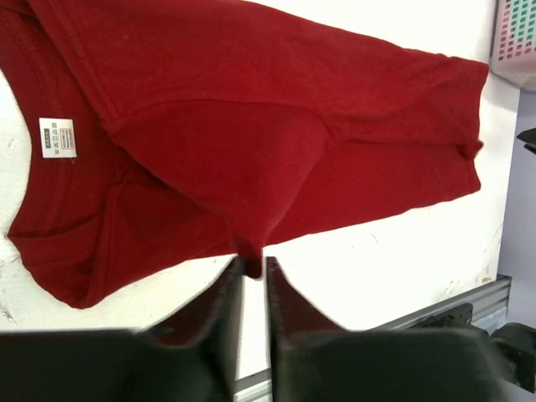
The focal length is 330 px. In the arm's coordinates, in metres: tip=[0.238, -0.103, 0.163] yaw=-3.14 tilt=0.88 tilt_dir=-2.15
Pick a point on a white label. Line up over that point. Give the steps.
White label: at (59, 144)
Where the gripper would land: (161, 212)
Gap right in the image ~ -0.069 m
Gap up in the image ~ 0.053 m
Image right, in the arm's axes = (cos(yaw), sin(yaw)) = (cos(-3.14), sin(-3.14)) = (-1.000, -0.002)
Image up, in the arm's axes = (-sin(yaw), cos(yaw)) = (0.002, -1.000)
Move = gap right * image right + gap up * image up = -0.069 * (-1.000, -0.002) + 0.053 * (0.002, -1.000) = (0.069, -0.053) m
New position = tip + move = (0.238, -0.103) + (0.069, -0.053) = (0.307, -0.156) m
Distance to move = sqrt(0.069**2 + (-0.053)**2) = 0.087 m
Lined up to begin with (within 0.02 m)? 0.087 >= 0.02, so no
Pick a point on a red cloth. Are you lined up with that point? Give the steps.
Red cloth: at (261, 125)
Where the gripper would land: (161, 212)
Gap right in the image ~ 0.084 m
Gap up in the image ~ 0.074 m
Image right, in the arm's axes = (cos(yaw), sin(yaw)) = (cos(-3.14), sin(-3.14)) = (-1.000, -0.002)
Image up, in the arm's axes = (-sin(yaw), cos(yaw)) = (0.002, -1.000)
Move = gap right * image right + gap up * image up = 0.084 * (-1.000, -0.002) + 0.074 * (0.002, -1.000) = (-0.084, -0.074) m
New position = tip + move = (0.238, -0.103) + (-0.084, -0.074) = (0.154, -0.177) m
Distance to move = sqrt((-0.084)**2 + (-0.074)**2) = 0.112 m
Lined up (within 0.02 m)? 0.112 >= 0.02, so no
